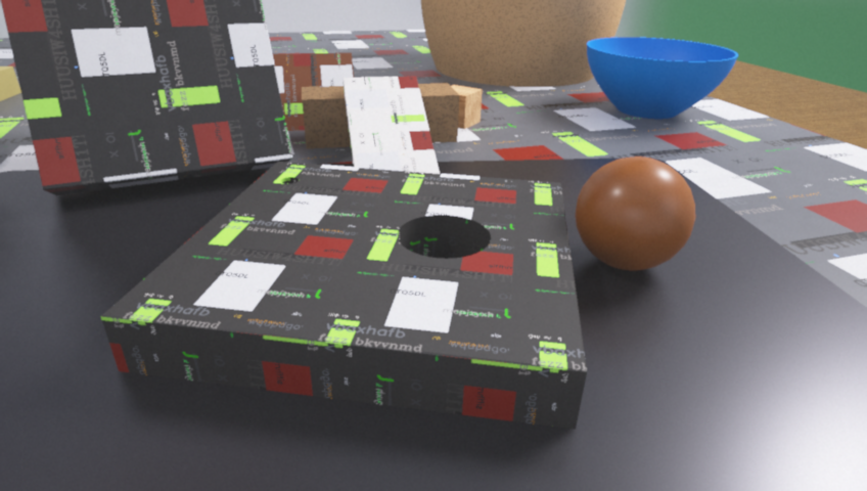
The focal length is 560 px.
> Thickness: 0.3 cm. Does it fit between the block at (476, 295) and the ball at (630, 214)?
Yes.
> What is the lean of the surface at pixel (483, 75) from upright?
About 22°.
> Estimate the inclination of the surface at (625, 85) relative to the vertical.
About 31°.
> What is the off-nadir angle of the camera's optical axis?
About 61°.
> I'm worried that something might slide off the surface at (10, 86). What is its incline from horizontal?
About 90°.
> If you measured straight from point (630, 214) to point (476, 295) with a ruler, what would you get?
About 8.8 cm.
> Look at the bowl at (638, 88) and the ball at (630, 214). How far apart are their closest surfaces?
About 23.4 cm.
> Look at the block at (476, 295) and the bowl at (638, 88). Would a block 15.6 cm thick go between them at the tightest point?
Yes.
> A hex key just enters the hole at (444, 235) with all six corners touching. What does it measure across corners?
About 4.4 cm.
